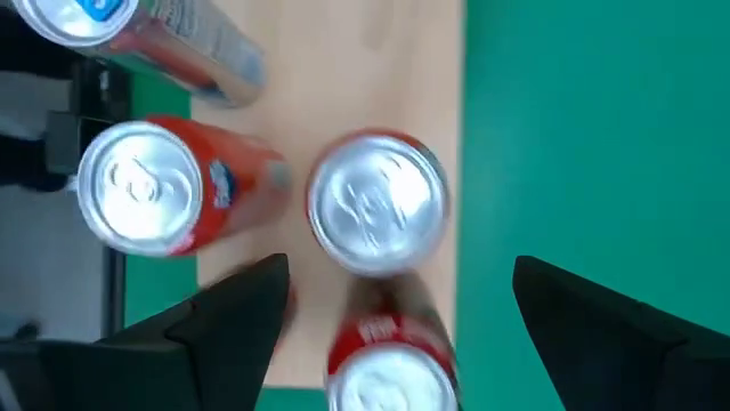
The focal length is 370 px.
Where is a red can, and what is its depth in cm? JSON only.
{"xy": [186, 182], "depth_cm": 14.4}
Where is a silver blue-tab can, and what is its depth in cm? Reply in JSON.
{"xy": [176, 38], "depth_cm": 17.9}
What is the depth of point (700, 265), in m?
0.296
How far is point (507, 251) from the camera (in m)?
0.305
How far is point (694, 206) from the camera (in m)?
0.293
